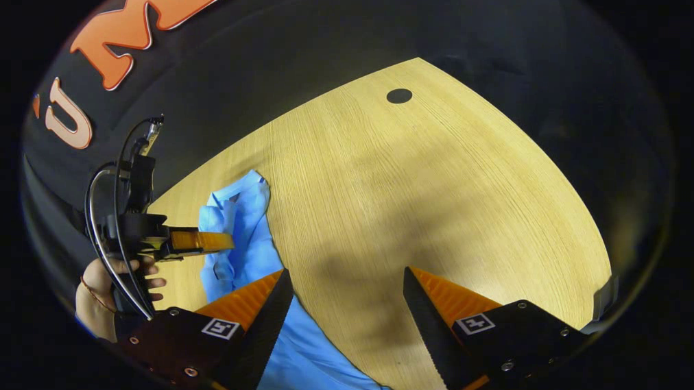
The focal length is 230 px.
Depth-wise, how much farther is the spot at [324, 248] than the spot at [391, 281] in cm? No need to be exact. Leave out the unit.
6
Report the depth value at the shirt at [243, 229]. I need it in cm. No need to be exact. Leave out the unit.
38
What is the distance between the spot at [216, 107] and the shirt at [243, 229], measured point to point in cm? No need to be exact. Leave out the unit.
33
Estimate the distance between the camera and the spot at [448, 317]. I need it in cm. No need to be exact. Leave out the unit.
8
How far off is the spot at [364, 162] from whoever took this picture in cm? No need to be exact. Leave out the unit.
36
The spot at [342, 77] or the spot at [257, 190]: which one is nearer the camera?
spot at [257, 190]
How much distance separates the camera from the spot at [216, 107] in cm? No need to be exact. Leave out the unit.
41
